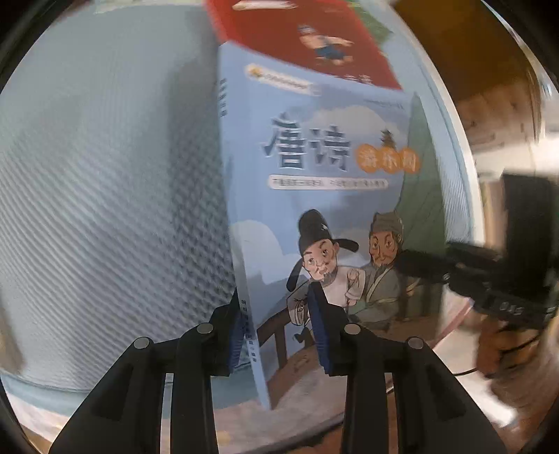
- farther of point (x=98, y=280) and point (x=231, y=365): point (x=98, y=280)
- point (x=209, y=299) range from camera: 13.1 centimeters
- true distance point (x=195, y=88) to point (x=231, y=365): 17.1 centimeters
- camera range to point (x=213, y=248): 13.1 centimeters
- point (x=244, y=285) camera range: 10.8 centimeters
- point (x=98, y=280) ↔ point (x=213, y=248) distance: 8.8 centimeters
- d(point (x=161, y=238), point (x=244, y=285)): 6.1 centimeters
